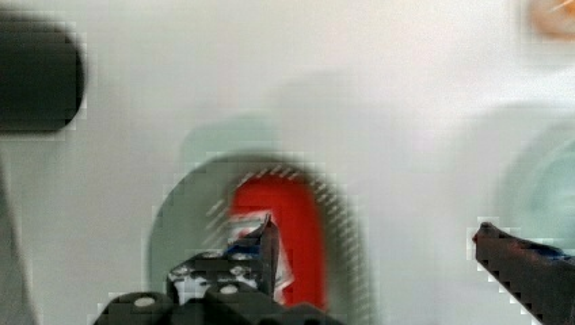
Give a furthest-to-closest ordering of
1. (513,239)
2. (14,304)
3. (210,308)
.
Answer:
(14,304) > (513,239) > (210,308)

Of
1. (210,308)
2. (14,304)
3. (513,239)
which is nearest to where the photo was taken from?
(210,308)

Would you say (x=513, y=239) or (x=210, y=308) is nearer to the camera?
(x=210, y=308)

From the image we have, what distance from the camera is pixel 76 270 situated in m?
0.309

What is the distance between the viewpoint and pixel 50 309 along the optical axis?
309mm

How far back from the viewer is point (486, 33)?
14.05 inches

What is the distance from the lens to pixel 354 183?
0.345 m

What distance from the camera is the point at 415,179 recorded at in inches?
13.88

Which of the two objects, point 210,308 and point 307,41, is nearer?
point 210,308

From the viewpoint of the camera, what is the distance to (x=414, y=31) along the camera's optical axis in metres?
0.353

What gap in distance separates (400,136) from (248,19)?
15.7cm

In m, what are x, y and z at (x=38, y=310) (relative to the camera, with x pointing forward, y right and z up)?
(0.306, -0.187, -0.112)

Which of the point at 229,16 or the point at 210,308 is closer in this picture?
the point at 210,308

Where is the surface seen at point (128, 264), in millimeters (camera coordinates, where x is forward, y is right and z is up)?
(315, -124, -80)

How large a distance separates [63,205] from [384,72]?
27.0 centimetres

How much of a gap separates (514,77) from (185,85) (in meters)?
0.272

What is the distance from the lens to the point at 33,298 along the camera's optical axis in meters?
0.305

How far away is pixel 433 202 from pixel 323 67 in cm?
14.6

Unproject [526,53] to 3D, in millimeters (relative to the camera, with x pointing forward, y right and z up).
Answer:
(354, 197, 88)

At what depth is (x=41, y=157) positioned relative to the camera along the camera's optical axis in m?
0.305

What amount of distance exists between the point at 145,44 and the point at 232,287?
0.868 feet

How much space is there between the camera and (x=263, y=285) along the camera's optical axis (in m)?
0.113

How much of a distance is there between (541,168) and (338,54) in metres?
0.194
